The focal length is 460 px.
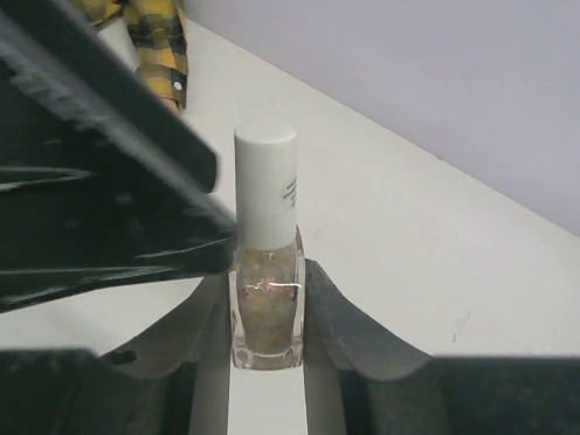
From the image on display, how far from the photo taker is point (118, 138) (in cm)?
8.4

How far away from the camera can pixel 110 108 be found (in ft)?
0.268

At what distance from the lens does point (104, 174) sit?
3.42 inches

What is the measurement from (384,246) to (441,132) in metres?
0.226

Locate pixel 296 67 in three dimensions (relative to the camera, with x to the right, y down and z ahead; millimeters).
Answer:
(10, -253, 768)

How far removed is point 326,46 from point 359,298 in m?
0.396

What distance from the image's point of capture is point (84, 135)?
0.082 meters

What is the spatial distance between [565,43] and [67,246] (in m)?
0.647

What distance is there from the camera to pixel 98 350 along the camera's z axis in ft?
1.531

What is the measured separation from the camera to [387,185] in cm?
69.5

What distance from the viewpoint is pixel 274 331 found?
12.4cm

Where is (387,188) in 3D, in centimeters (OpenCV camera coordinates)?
(14.6, -4.3, 69.2)

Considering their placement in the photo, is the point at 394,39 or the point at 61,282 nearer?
the point at 61,282

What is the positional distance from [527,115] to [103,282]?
681 mm

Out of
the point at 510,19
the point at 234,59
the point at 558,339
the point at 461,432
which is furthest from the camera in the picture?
the point at 234,59

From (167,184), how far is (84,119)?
0.020 meters

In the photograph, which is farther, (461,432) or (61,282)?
(61,282)

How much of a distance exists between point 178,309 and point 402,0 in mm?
629

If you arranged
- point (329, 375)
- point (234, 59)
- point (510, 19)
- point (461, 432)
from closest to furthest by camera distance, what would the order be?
point (461, 432)
point (329, 375)
point (510, 19)
point (234, 59)

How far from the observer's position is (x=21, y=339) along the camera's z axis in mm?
454

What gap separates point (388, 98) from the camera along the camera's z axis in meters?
0.730

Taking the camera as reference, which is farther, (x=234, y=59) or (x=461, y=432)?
(x=234, y=59)

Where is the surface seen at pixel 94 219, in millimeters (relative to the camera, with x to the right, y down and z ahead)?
(-39, 0, 90)
